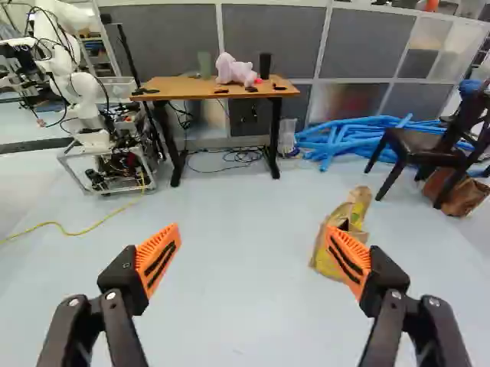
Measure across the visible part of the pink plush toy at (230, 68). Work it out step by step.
Actual size ≈ 27.1 cm
Endpoints: (216, 67), (255, 71)
Size in the image = √((255 − 216)² + (71 − 67)²) = 39 px
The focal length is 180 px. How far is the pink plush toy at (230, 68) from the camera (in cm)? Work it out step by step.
Depth = focal length × actual size ÷ size in the image = 180 × 27.1 ÷ 39 = 125.1 cm
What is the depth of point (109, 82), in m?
1.227
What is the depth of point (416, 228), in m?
1.239
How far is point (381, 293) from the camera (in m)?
0.110
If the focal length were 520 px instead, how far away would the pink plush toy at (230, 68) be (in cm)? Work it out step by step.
Depth = focal length × actual size ÷ size in the image = 520 × 27.1 ÷ 39 = 361.3 cm
